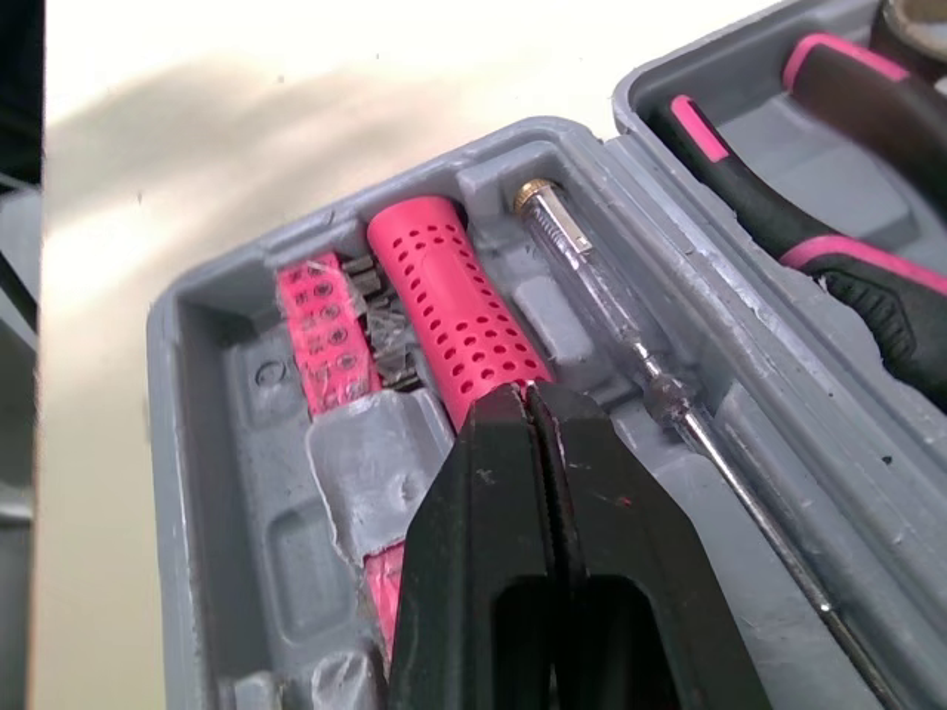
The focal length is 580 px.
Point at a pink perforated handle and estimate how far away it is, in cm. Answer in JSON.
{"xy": [478, 351], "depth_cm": 11.6}
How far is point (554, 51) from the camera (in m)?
0.19
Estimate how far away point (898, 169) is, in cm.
12.8
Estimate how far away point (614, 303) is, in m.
0.12
